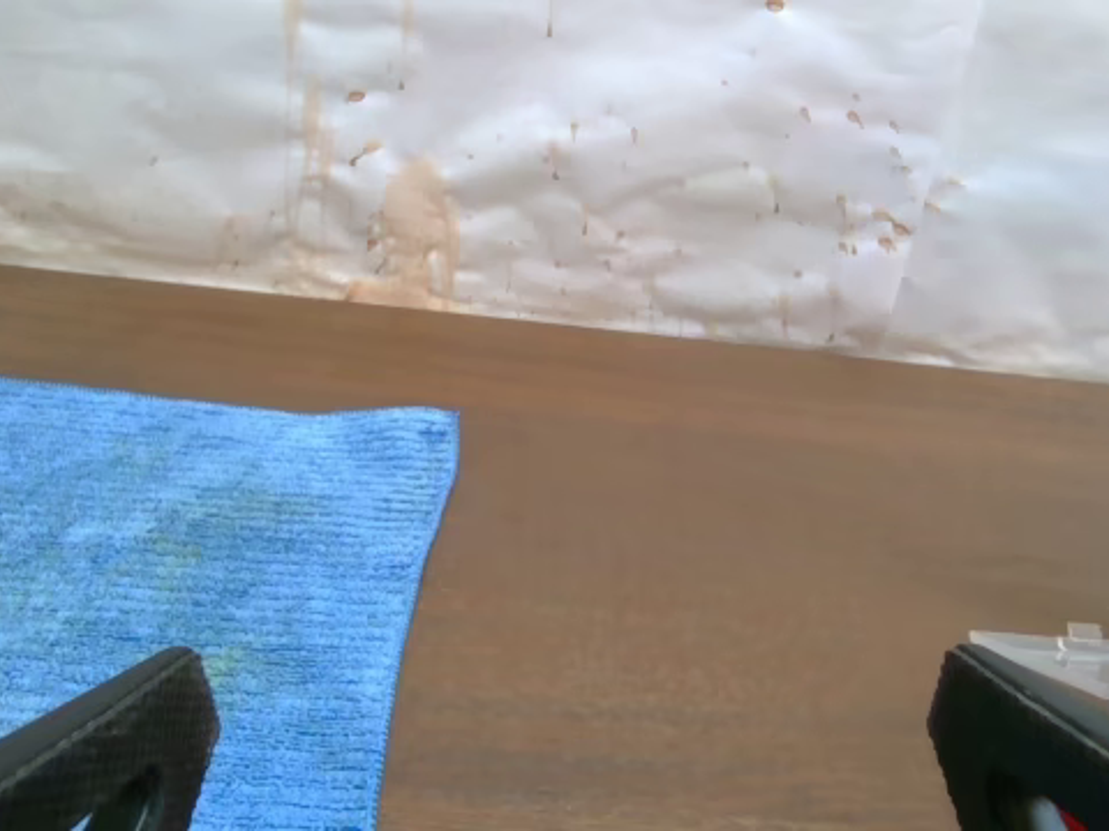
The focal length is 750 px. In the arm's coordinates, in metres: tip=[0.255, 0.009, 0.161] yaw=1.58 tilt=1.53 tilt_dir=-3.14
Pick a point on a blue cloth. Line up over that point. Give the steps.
Blue cloth: at (79, 529)
Spot straight below the gripper: below the image
Offset right in the image ≈ -0.216 m
Offset up in the image ≈ 0.195 m
Image right, in the arm's axes = (cos(yaw), sin(yaw)) = (cos(1.58), sin(1.58)) = (-0.009, 1.000)
Image up, in the arm's axes = (-sin(yaw), cos(yaw)) = (-1.000, -0.009)
Move = offset right × image right + offset up × image up = -0.216 × (-0.009, 1.000) + 0.195 × (-1.000, -0.009) = (-0.193, -0.218) m
New position = tip + move = (0.255, 0.009) + (-0.193, -0.218) = (0.062, -0.209) m
Length of the move = √((-0.193)² + (-0.218)²) = 0.291 m
Already lined up (within 0.02 m)? 0.291 ≥ 0.02, so no
